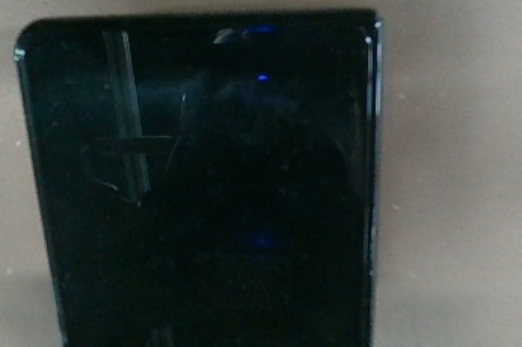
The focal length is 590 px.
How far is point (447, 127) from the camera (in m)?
0.139
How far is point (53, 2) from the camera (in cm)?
13.3
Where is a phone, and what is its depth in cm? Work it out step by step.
Position in the image: (205, 145)
Edge pixels: (52, 268), (371, 268)
Span in the image = 371 − 52 = 319 px
True span ≈ 6.5 cm
Depth = focal length × true span / span in the image = 590 × 6.5 / 319 = 12.0 cm
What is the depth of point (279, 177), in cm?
11.3
